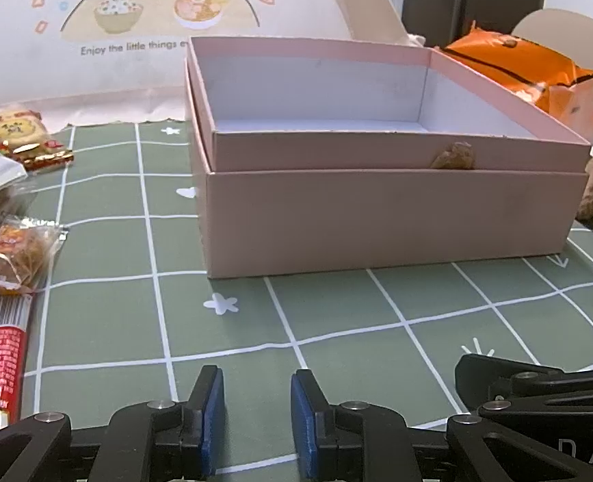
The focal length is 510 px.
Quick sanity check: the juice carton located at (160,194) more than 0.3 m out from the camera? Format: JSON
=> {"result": null}
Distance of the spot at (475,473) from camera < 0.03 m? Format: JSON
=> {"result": false}
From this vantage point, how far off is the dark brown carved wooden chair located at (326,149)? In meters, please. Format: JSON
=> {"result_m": null}
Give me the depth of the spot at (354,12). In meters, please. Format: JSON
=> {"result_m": 0.656}
